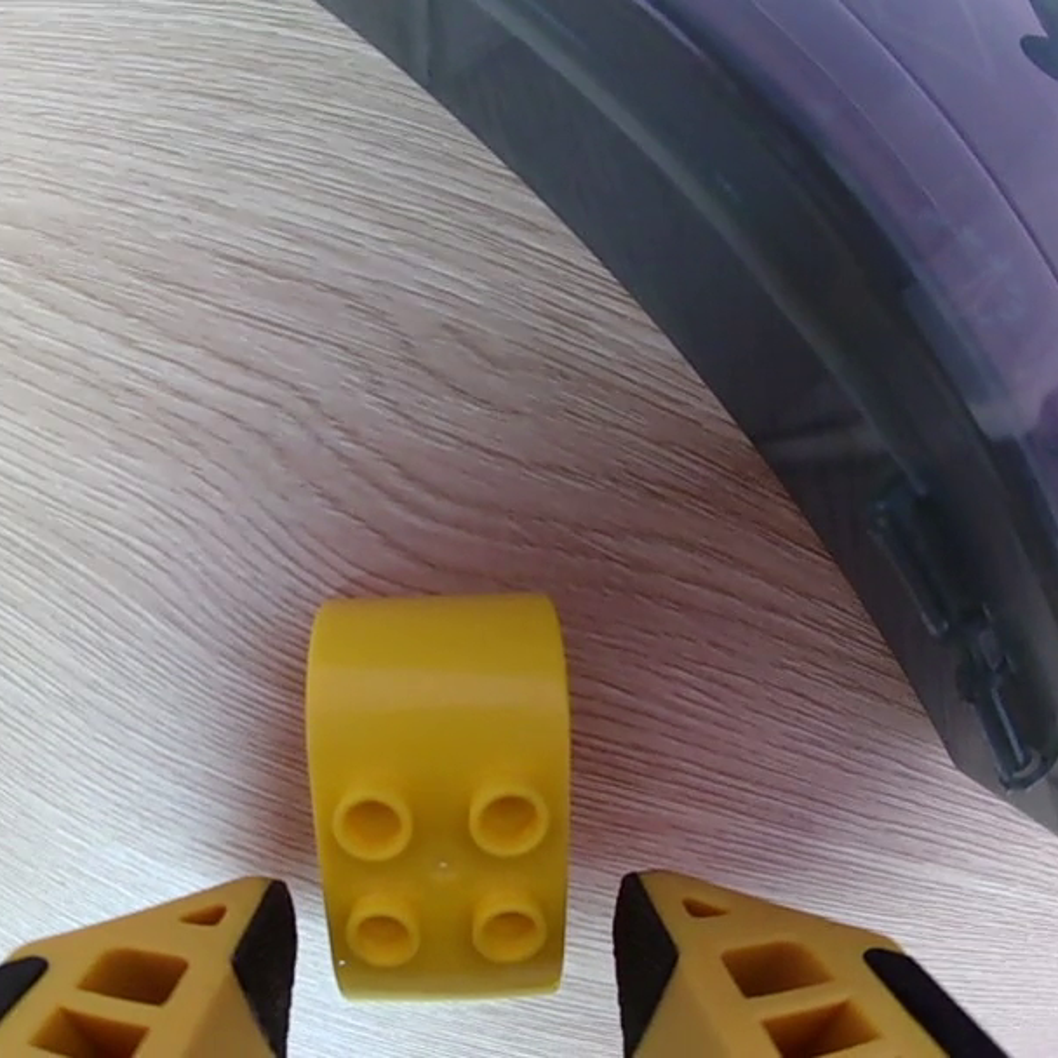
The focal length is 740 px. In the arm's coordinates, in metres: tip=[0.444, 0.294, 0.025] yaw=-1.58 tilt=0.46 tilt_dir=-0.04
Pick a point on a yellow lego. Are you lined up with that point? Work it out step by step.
Yellow lego: pixel (437, 707)
Where the gripper would land: (461, 911)
Offset right in the picture ≈ -0.002 m
Offset up in the picture ≈ 0.031 m
Picture right, in the arm's axes = (cos(yaw), sin(yaw)) = (cos(-1.58), sin(-1.58)) = (-0.009, -1.000)
Picture up, in the arm's axes = (-sin(yaw), cos(yaw)) = (1.000, -0.009)
Move = offset right · picture right + offset up · picture up = -0.002 · (-0.009, -1.000) + 0.031 · (1.000, -0.009) = (0.031, 0.002) m
Goal = tip + move = (0.444, 0.294) + (0.031, 0.002) = (0.475, 0.296) m
Distance to move = √(0.031² + 0.002²) = 0.031 m
Lined up (within 0.02 m)? 0.031 ≥ 0.02, so no
